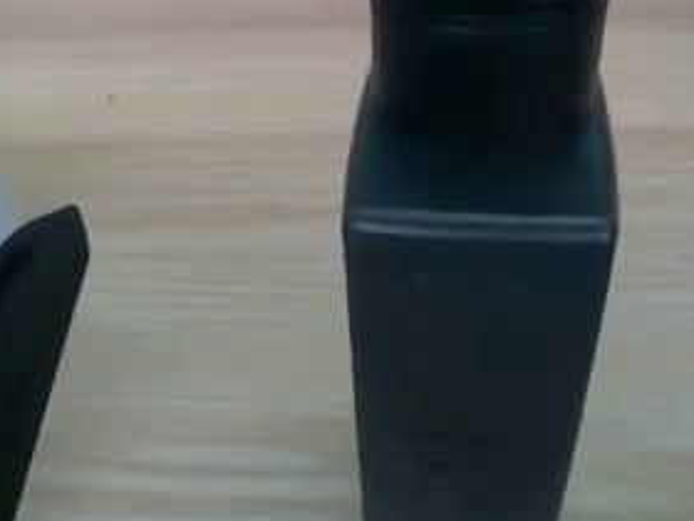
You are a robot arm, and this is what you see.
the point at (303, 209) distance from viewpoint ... 27.6 cm
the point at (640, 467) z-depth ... 19.0 cm
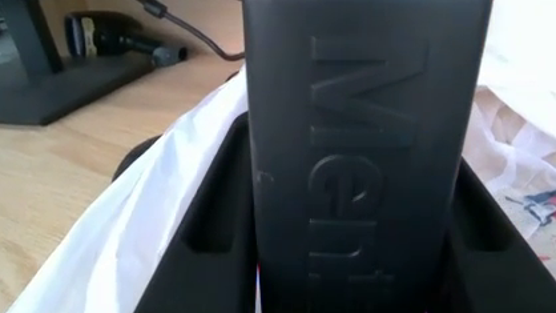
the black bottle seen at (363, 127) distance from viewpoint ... 6.5 cm
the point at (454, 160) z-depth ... 6.8 cm
